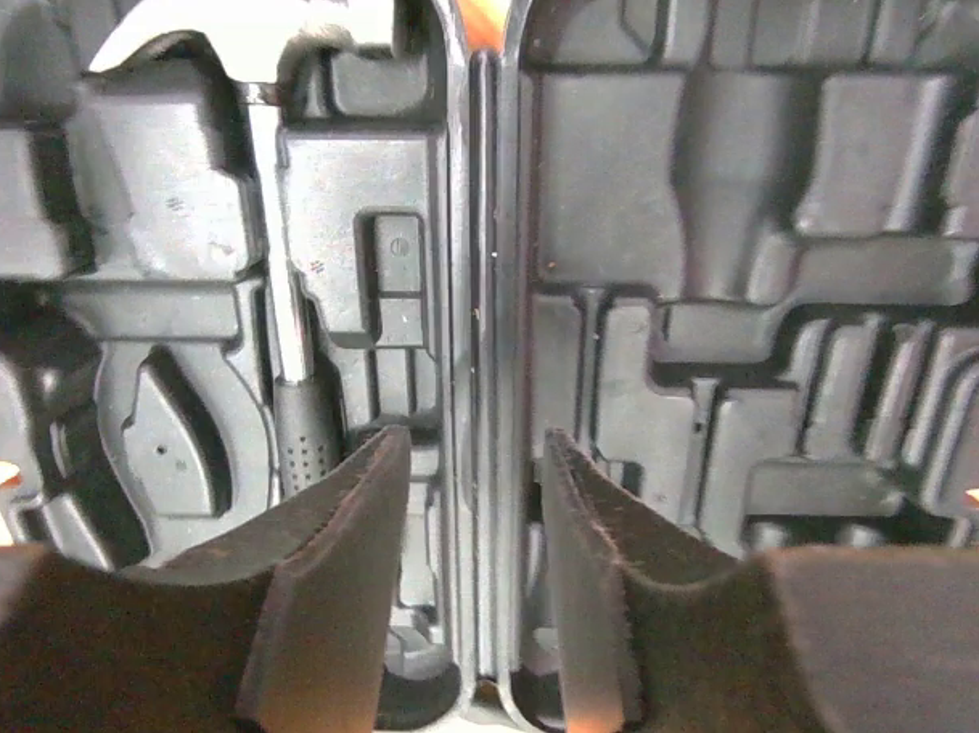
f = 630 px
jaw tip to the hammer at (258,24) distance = 10.9 cm
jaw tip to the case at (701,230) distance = 8.5 cm
